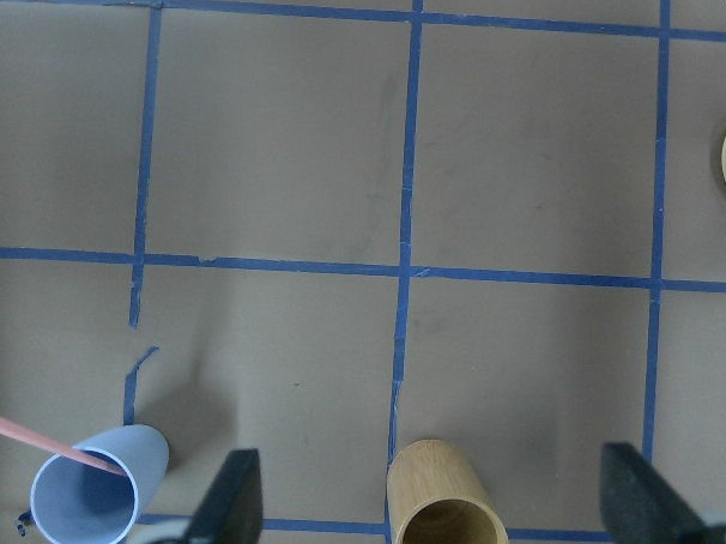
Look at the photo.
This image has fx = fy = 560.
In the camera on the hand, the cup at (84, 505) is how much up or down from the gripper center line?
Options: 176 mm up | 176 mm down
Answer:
176 mm down
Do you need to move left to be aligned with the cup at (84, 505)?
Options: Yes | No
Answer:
Yes
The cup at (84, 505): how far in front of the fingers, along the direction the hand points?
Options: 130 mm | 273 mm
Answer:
273 mm
